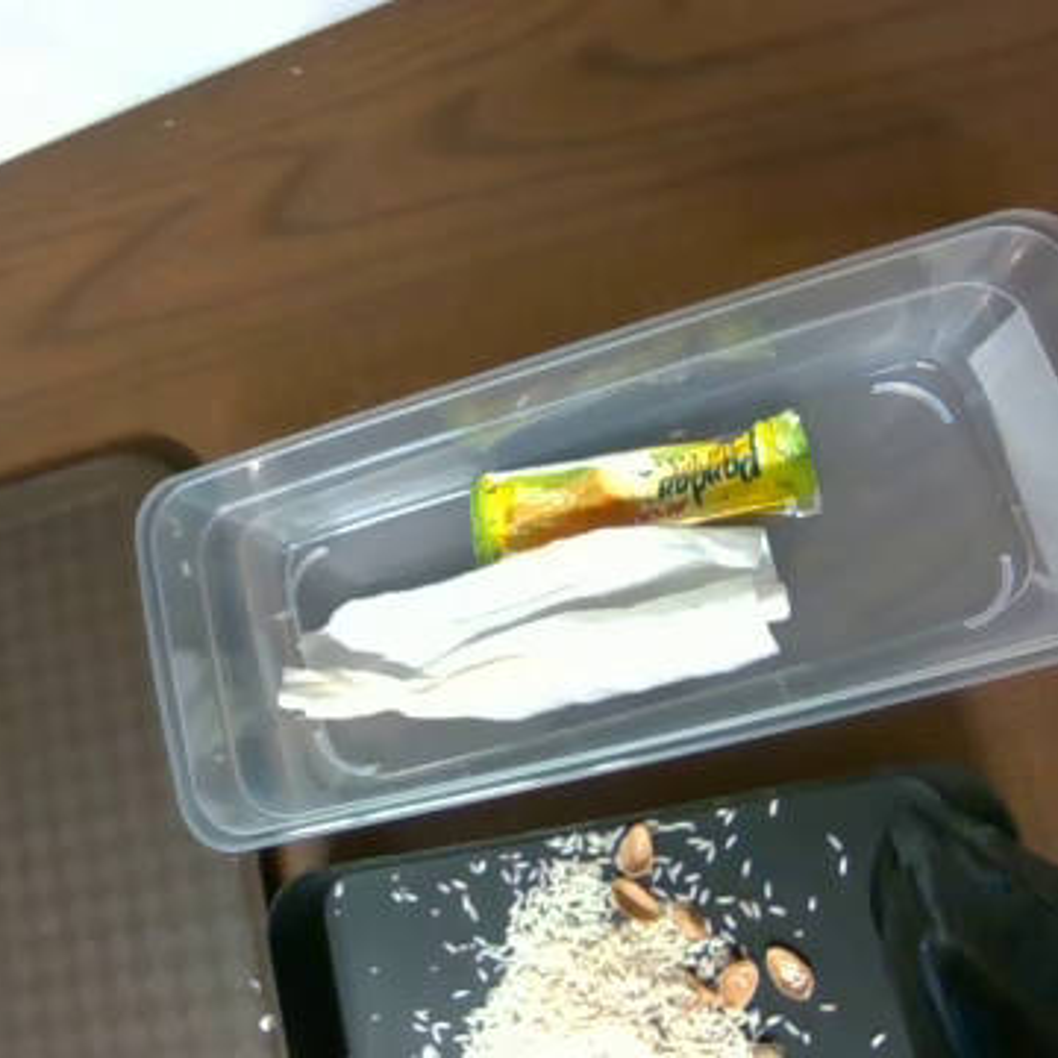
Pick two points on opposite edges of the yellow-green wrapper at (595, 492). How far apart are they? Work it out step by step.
Real span ≈ 13.0 cm
Edge pixels: (471, 512), (808, 460)
Span in the image = √((808 - 471)² + (512 - 460)²) = 341 px
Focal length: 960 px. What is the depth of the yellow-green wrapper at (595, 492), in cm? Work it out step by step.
Distance = focal length × real span / span in the image = 960 × 13.0 / 341 = 36.6 cm
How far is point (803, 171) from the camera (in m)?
0.401
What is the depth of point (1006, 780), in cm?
34.4
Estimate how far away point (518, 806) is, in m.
0.389
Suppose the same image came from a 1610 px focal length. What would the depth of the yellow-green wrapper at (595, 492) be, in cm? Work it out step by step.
Distance = focal length × real span / span in the image = 1610 × 13.0 / 341 = 61.4 cm
